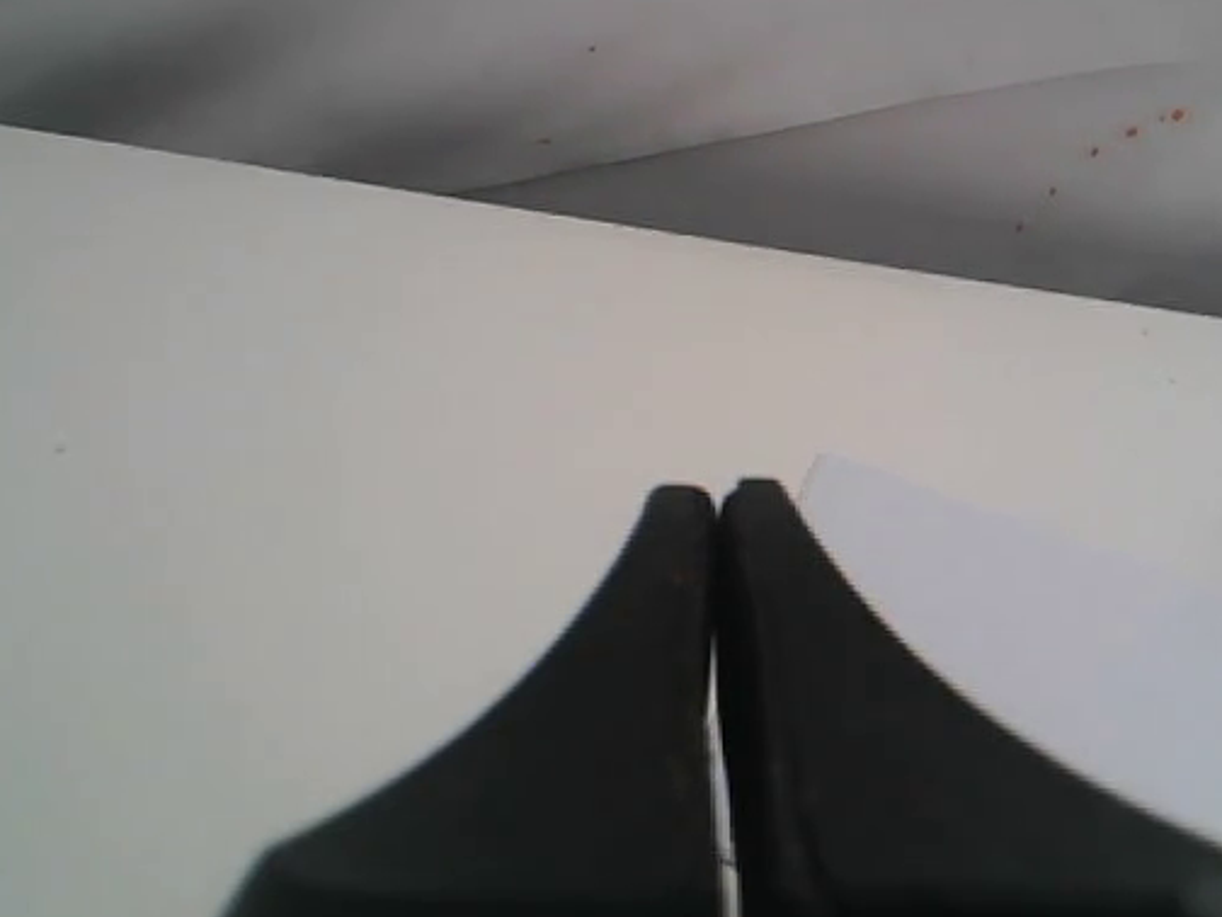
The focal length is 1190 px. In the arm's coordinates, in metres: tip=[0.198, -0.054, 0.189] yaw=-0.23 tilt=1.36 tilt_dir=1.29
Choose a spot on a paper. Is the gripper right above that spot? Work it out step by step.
Paper: at (1148, 680)
Where the gripper would land: below the image
Error right in the image ≈ 0.235 m
Error up in the image ≈ 0.232 m
Image right, in the arm's axes = (cos(yaw), sin(yaw)) = (cos(-0.23), sin(-0.23)) = (0.974, -0.228)
Image up, in the arm's axes = (-sin(yaw), cos(yaw)) = (0.228, 0.974)
Move = error right × image right + error up × image up = 0.235 × (0.974, -0.228) + 0.232 × (0.228, 0.974) = (0.282, 0.172) m
New position = tip + move = (0.198, -0.054) + (0.282, 0.172) = (0.480, 0.118) m
Length of the move = √(0.282² + 0.172²) = 0.330 m
Lined up (within 0.02 m)? 0.330 ≥ 0.02, so no
